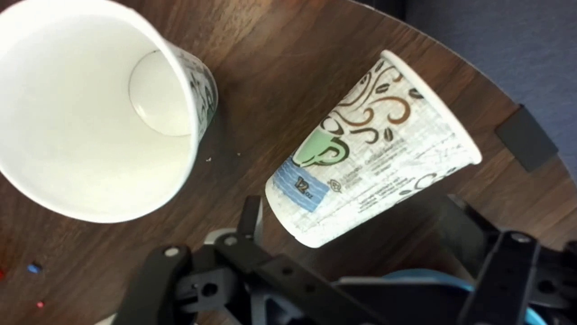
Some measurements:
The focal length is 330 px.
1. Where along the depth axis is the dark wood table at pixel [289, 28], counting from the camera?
22.4cm.
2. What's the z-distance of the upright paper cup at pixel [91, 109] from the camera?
18.7cm.
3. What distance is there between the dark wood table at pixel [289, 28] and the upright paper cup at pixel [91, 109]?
13.3cm.
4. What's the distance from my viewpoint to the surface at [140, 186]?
16.1cm.
